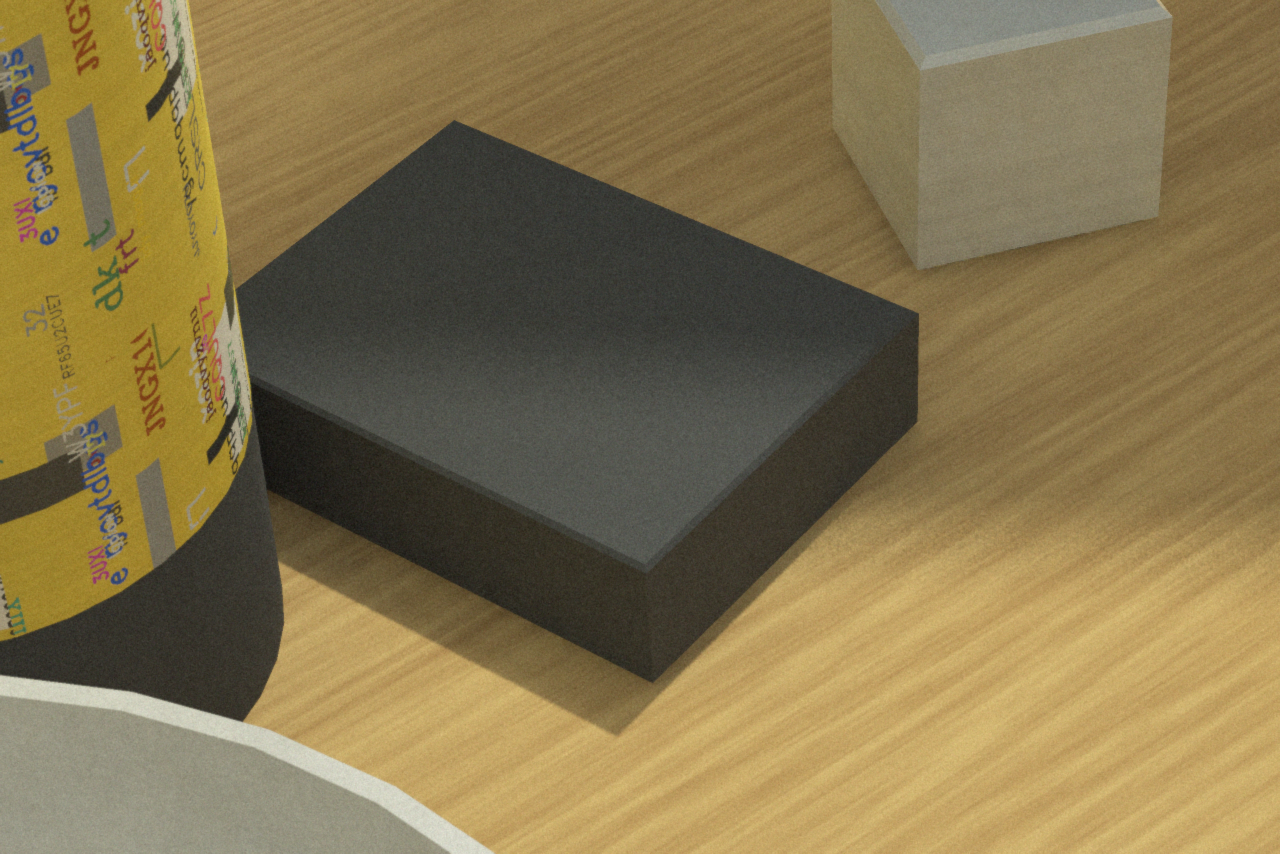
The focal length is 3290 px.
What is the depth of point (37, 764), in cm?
37.9
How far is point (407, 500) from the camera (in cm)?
49.0
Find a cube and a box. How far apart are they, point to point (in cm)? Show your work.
Cube: pixel (1002, 117), depth ≈ 53.1 cm
Box: pixel (566, 392), depth ≈ 49.3 cm
Gap across the image ≈ 8.3 cm
Depth gap = 53.1 - 49.3 = 3.8 cm
Distance = √(gap across the image² + depth gap²) = √(8.3² + 3.8²) = 9.1 cm
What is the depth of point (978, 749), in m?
0.466
